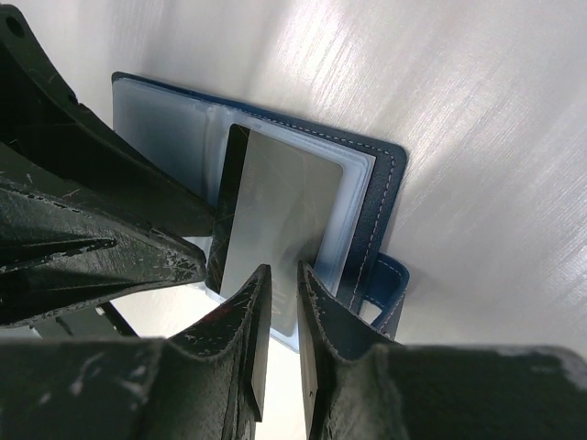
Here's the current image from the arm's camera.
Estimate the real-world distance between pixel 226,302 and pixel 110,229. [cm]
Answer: My estimate is 5.7 centimetres.
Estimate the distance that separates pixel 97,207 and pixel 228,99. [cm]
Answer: 7.0 centimetres
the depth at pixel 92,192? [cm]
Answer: Roughly 12.7 centimetres.
